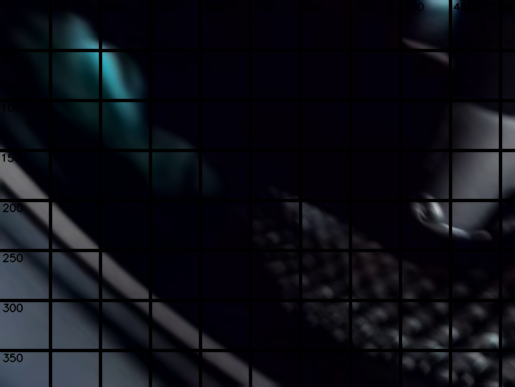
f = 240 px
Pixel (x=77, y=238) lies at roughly 54 millimetres from the camera.
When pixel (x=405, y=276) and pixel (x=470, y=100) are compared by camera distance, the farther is pixel (x=405, y=276).
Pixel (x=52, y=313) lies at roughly 46 millimetres from the camera.
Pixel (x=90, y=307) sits 49 millimetres from the camera.
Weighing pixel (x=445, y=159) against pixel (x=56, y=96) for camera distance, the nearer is pixel (x=445, y=159).
